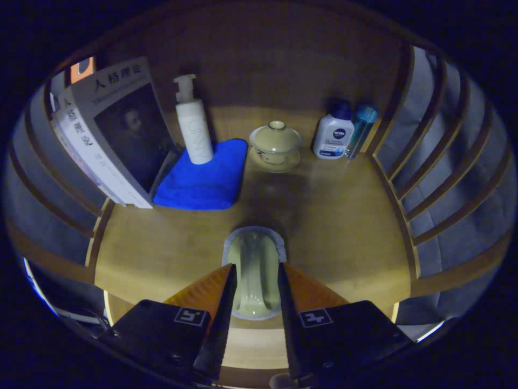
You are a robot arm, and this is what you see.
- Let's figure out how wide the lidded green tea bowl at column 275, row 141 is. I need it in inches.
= 3.0
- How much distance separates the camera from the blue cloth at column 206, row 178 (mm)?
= 253
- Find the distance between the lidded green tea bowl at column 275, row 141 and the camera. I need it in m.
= 0.235
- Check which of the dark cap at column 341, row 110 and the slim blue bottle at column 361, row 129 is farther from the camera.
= slim blue bottle
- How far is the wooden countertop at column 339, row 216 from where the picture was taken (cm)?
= 23.5
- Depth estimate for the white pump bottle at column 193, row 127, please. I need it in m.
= 0.230
